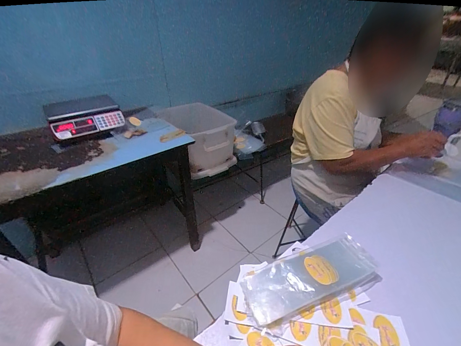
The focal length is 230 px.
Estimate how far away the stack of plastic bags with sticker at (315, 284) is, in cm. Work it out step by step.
Edges: (247, 307), (367, 253)
True size ≈ 27.4 cm
Apparent size = √((367 - 247)² + (307 - 253)²) = 132 px
Distance from the camera = focal length × true size / apparent size = 230 × 27.4 / 132 = 47.7 cm
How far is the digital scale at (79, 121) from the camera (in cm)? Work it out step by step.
Edges: (48, 126), (120, 109)
True size ≈ 34.2 cm
Apparent size = √((120 - 48)² + (126 - 109)²) = 74 px
Distance from the camera = focal length × true size / apparent size = 230 × 34.2 / 74 = 106.3 cm
